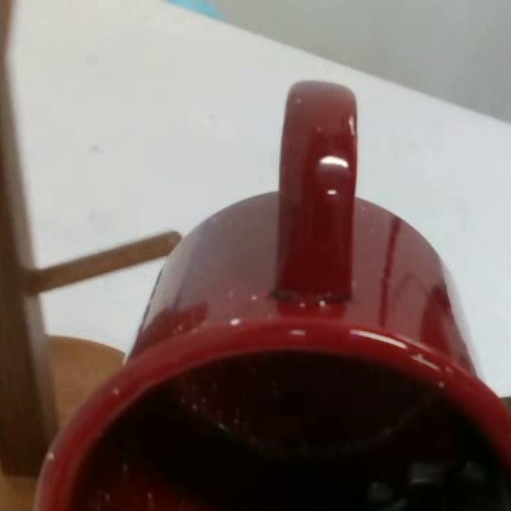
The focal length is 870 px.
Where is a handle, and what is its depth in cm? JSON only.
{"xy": [304, 136], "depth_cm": 13.7}
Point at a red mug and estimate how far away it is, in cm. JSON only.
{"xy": [298, 366], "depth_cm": 22.3}
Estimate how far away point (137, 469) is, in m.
0.19
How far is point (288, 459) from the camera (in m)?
0.23
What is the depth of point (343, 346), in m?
0.14
